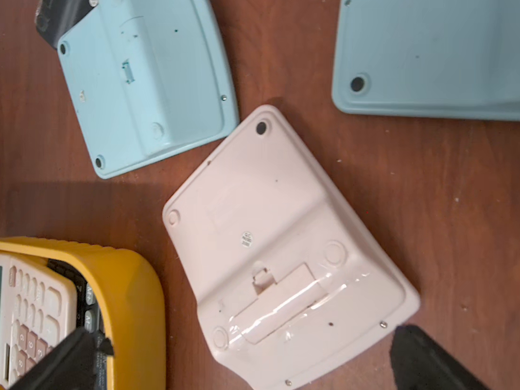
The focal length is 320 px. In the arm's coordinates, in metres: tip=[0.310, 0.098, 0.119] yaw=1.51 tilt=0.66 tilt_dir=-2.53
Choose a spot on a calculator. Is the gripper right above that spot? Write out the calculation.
Calculator: at (24, 297)
Spot straight below the gripper: (315, 275)
Offset right in the image ≈ -0.259 m
Offset up in the image ≈ -0.052 m
Image right, in the arm's axes = (cos(yaw), sin(yaw)) = (cos(1.51), sin(1.51)) = (0.061, 0.998)
Image up, in the arm's axes = (-sin(yaw), cos(yaw)) = (-0.998, 0.061)
Move = offset right × image right + offset up × image up = -0.259 × (0.061, 0.998) + (-0.052) × (-0.998, 0.061) = (0.036, -0.262) m
Goal = tip + move = (0.310, 0.098) + (0.036, -0.262) = (0.346, -0.164) m
Length of the move = √(0.036² + (-0.262)²) = 0.264 m
Lined up (within 0.02 m)? 0.264 ≥ 0.02, so no
